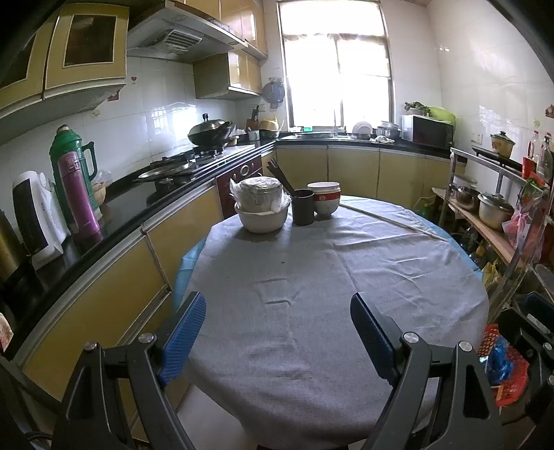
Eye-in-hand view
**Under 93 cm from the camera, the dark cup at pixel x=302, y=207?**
yes

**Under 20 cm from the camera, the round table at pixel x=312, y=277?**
no

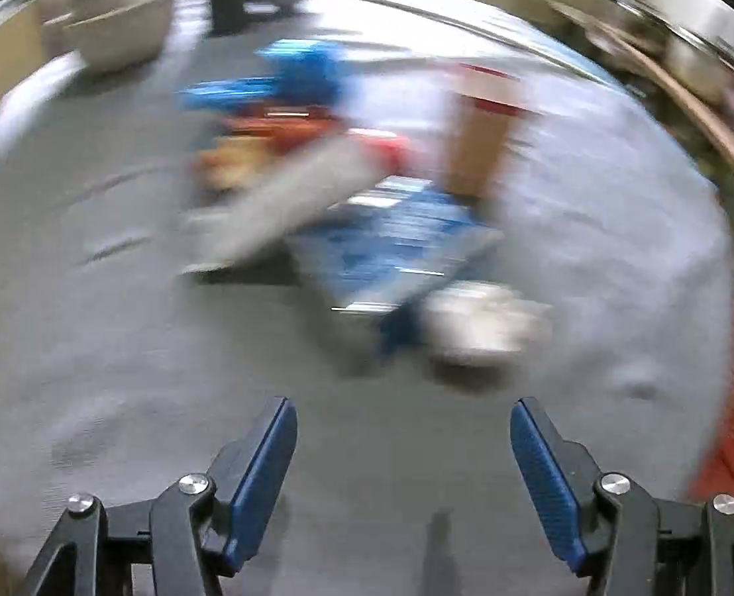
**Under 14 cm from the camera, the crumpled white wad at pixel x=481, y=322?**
no

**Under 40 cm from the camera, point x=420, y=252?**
yes

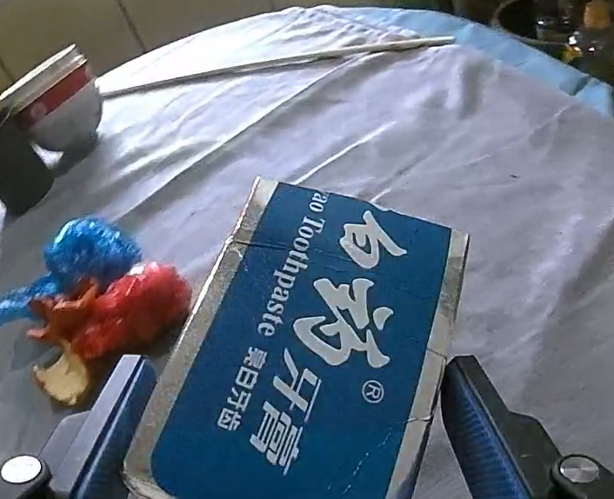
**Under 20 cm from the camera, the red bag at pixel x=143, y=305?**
no

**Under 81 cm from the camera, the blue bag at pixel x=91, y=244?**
yes

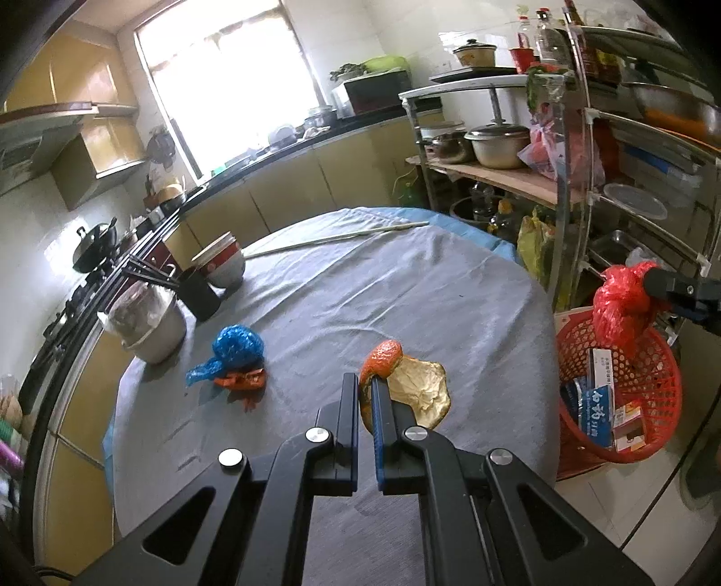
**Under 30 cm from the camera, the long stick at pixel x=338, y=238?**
no

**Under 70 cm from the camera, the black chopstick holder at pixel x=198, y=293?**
yes

